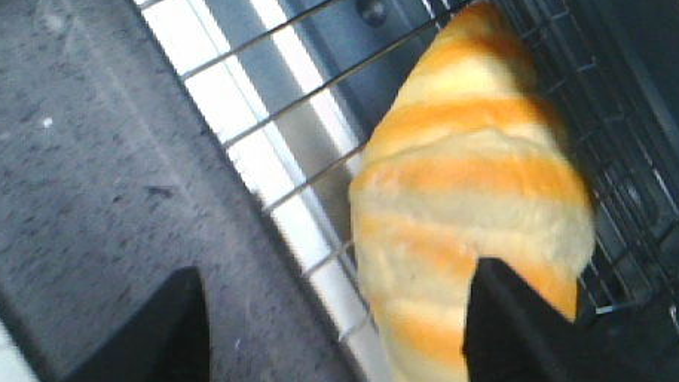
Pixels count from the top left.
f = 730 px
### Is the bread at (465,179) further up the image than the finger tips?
Yes.

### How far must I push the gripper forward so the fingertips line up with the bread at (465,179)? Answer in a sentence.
Ignoring sideways offset, the bread at (465,179) is ahead of the fingertips along the gripper's pointing direction by 8.3 centimeters.

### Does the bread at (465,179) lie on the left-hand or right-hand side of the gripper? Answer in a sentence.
From the hand's current position, the bread at (465,179) is to the right.

